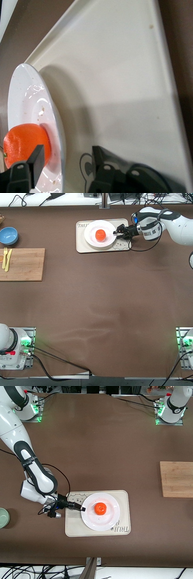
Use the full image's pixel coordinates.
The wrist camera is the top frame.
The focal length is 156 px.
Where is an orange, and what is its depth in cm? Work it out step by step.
Position in the image: (24, 144)
Opposite edges: (3, 147), (50, 143)
Apparent size = √((50 - 3)² + (147 - 143)²) = 47 px
True size ≈ 6.6 cm
Depth = focal length · true size / apparent size = 156 · 6.6 / 47 = 21.9 cm
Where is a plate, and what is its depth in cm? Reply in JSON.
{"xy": [30, 100], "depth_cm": 27.8}
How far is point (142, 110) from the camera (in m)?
0.114
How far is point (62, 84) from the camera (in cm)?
20.4
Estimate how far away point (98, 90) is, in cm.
15.0
